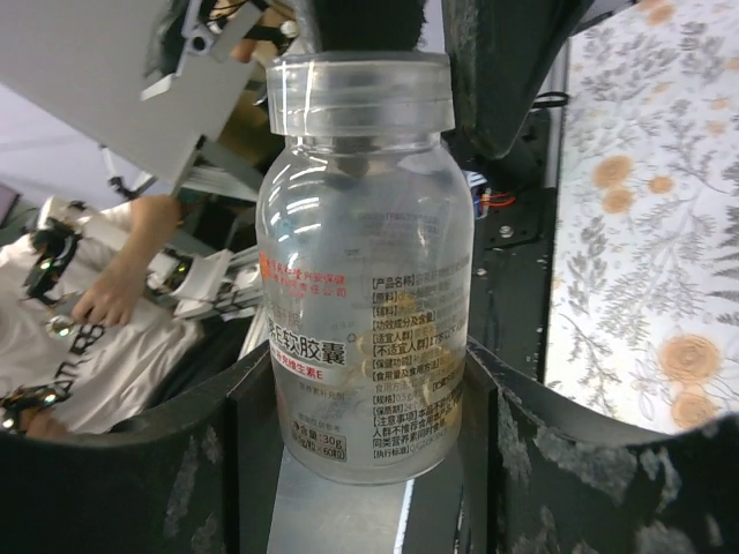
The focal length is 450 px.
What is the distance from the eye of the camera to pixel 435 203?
3.62 inches

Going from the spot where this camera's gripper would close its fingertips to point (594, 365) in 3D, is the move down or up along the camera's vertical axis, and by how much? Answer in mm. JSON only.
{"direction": "down", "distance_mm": 54}

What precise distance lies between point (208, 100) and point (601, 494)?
8.245 ft

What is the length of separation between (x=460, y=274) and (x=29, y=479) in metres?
0.082

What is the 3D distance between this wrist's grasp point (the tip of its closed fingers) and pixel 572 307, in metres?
0.342

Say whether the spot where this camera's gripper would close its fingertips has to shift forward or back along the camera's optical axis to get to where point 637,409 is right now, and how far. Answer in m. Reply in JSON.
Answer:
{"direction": "forward", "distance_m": 0.205}

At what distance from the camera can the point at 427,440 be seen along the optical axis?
10.6 cm

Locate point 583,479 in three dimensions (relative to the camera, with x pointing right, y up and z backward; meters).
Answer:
(0.025, -0.023, -0.053)

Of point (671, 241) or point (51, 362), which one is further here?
point (51, 362)

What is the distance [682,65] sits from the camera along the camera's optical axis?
18.57 inches

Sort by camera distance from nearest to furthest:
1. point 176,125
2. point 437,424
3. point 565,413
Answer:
point 565,413, point 437,424, point 176,125

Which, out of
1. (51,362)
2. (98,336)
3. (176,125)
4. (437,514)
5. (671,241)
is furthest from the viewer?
(176,125)

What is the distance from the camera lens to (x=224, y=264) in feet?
3.400

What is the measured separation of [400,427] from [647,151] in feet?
1.554

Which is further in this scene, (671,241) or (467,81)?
(671,241)

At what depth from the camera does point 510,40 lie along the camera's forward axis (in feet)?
0.301

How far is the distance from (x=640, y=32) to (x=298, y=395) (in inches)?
24.93

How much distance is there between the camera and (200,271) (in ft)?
3.359

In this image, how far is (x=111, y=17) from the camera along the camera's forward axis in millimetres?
1824

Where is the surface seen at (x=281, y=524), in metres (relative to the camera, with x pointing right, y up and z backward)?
(-0.117, -0.305, -0.563)

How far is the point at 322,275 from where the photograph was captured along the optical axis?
90 millimetres

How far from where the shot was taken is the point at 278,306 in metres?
0.100

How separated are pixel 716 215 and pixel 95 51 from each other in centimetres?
224.0

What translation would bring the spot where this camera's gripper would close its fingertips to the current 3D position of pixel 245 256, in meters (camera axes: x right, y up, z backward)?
(-0.280, 0.074, -0.843)

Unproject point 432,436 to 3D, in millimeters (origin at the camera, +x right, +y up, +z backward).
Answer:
(14, -37, -107)

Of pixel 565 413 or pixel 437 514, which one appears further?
pixel 437 514

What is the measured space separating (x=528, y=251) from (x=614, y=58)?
0.271 metres
